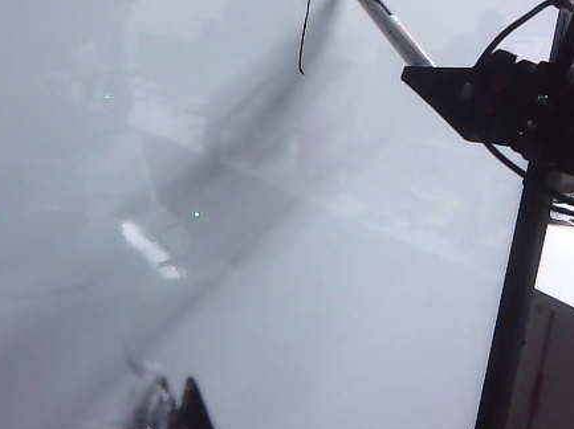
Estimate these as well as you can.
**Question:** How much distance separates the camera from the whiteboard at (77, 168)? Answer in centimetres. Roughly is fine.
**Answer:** 38 cm

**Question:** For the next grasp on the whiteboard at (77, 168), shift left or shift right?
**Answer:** left

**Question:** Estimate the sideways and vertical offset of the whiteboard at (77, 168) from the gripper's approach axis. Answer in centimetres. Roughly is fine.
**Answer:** left: 9 cm, then down: 11 cm

